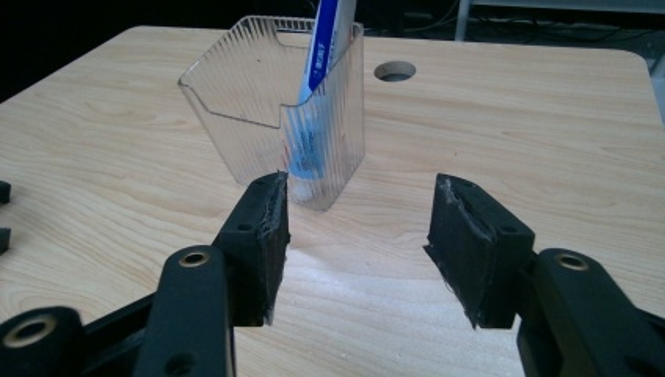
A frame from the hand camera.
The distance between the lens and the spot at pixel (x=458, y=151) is 30.1cm.
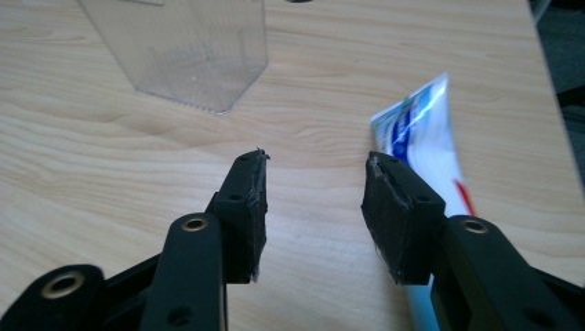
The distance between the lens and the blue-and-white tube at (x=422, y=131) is 17.2cm.
